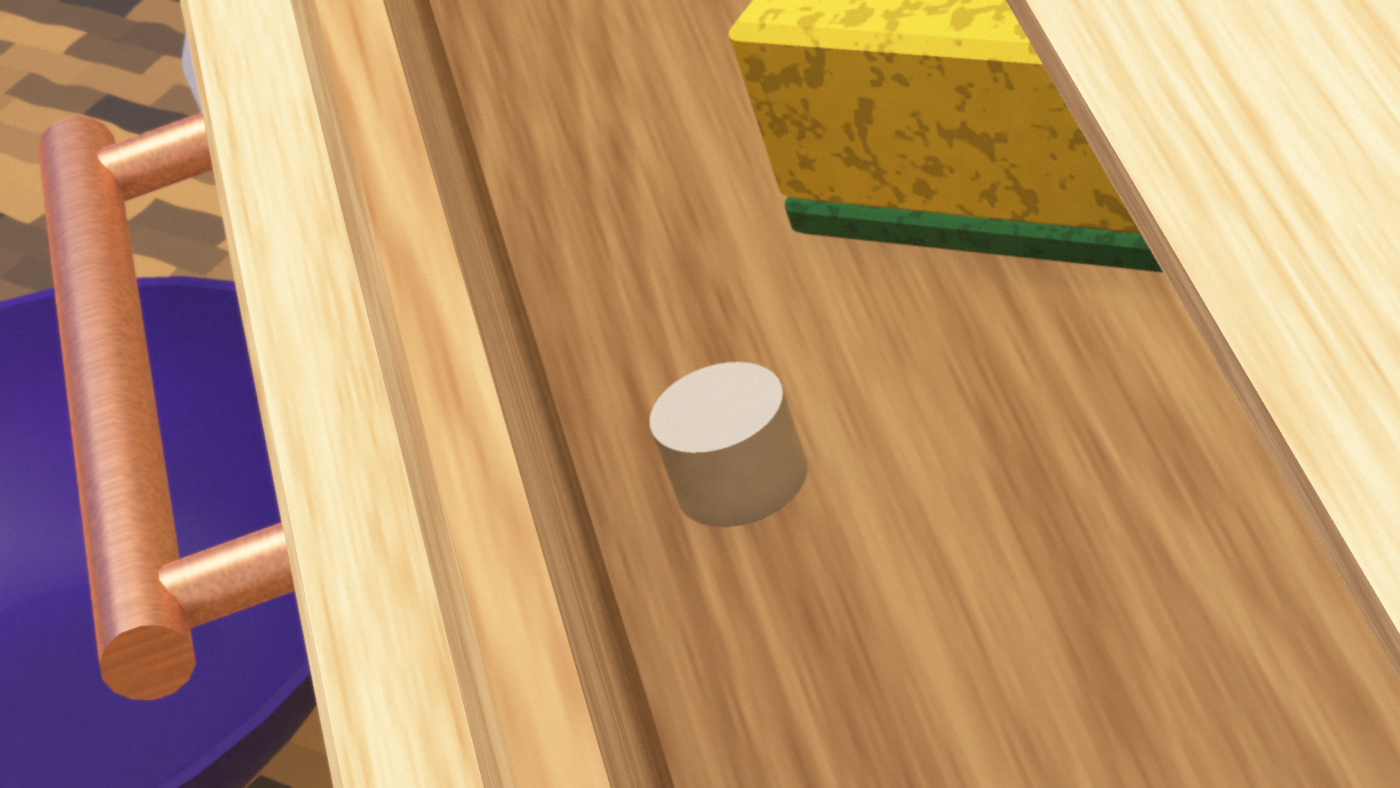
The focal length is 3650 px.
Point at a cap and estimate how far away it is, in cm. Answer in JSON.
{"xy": [729, 444], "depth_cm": 49.5}
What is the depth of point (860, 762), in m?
0.46
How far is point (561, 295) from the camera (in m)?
0.56
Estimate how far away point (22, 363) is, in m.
0.79
